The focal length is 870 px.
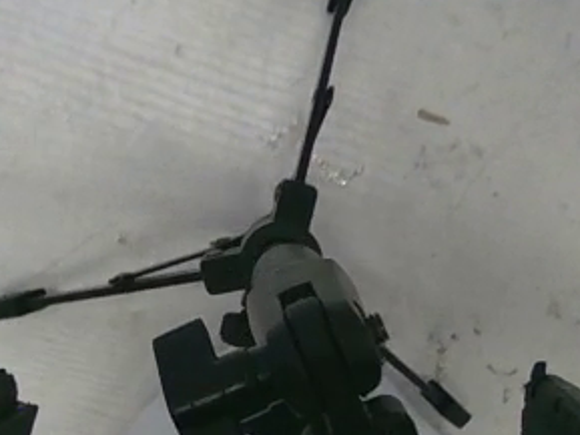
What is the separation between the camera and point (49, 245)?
1.065ft

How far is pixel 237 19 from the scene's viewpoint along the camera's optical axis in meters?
0.325

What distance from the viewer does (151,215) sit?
1.072ft

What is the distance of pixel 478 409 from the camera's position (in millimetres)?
341

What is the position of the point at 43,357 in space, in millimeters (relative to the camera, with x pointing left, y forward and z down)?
(94, 327, 54)

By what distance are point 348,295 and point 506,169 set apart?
0.681 ft

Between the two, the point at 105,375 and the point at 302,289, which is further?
the point at 105,375

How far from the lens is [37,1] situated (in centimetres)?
31.9

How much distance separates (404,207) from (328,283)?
193 mm

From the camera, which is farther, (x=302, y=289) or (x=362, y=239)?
(x=362, y=239)

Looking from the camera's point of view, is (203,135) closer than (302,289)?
No

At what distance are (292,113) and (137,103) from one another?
0.187 ft

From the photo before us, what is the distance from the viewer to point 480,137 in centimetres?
33.4

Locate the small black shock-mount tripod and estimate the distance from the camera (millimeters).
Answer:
(285, 299), 141 millimeters

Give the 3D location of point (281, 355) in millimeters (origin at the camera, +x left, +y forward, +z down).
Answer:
(1, 135, 22)

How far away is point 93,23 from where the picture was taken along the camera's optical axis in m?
0.321

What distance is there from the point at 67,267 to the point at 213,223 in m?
0.057

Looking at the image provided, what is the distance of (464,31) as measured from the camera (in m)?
0.331
